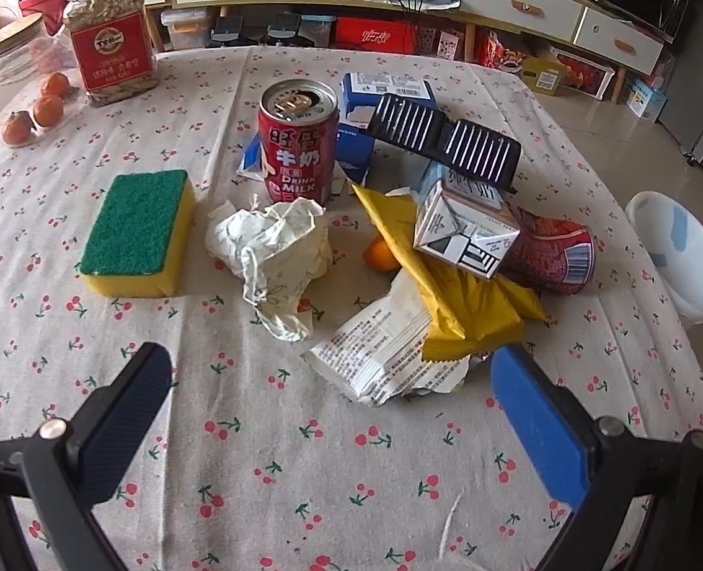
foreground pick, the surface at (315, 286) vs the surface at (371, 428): surface at (371, 428)
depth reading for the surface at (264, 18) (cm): 98.6
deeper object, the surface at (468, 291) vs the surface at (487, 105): surface at (487, 105)
